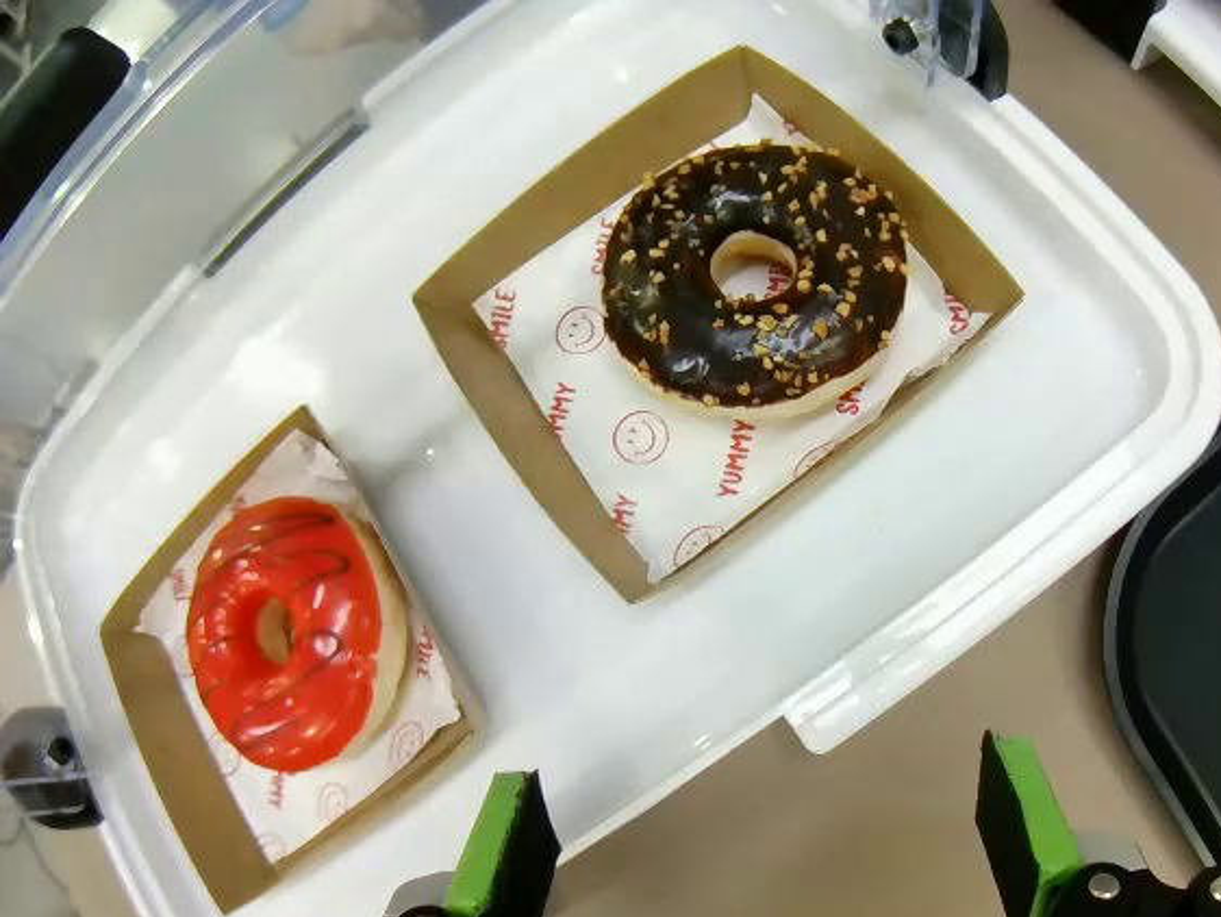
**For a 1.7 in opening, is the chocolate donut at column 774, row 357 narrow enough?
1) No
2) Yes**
1

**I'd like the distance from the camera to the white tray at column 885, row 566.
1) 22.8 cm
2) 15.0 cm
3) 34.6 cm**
1

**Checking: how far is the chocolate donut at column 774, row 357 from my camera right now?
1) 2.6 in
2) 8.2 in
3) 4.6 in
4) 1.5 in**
2

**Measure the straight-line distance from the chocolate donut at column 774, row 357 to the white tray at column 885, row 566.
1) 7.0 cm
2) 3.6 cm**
1

